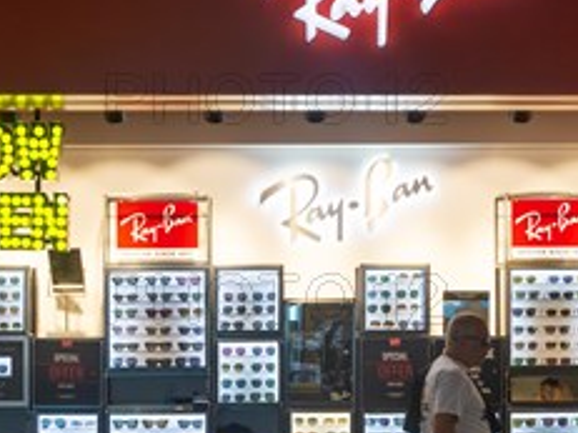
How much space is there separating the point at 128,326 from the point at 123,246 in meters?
0.53

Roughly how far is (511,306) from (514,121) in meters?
1.25

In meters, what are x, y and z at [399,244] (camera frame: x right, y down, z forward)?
(0.70, 0.17, 8.90)

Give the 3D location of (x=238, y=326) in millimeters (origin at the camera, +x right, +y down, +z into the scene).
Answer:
(-294, 647, 8294)

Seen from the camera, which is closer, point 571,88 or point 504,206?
point 571,88

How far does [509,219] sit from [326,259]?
46.7 inches

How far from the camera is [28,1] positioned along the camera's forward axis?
661 centimetres

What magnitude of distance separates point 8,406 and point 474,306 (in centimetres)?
278

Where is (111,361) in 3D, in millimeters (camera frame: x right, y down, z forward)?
(-1035, 847, 8244)

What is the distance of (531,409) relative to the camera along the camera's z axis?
27.1ft

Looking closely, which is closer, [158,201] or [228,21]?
[228,21]

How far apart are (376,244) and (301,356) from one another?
39.8 inches

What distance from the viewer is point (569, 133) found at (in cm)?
880

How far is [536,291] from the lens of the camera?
27.2 ft

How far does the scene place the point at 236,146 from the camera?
8.80 m

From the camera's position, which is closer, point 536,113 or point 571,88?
point 571,88

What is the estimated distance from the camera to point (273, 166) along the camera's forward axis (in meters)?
8.89

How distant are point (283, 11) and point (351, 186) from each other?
8.01ft

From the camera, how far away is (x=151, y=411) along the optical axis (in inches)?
326

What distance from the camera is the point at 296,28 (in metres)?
6.59

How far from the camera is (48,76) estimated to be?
6.58 m
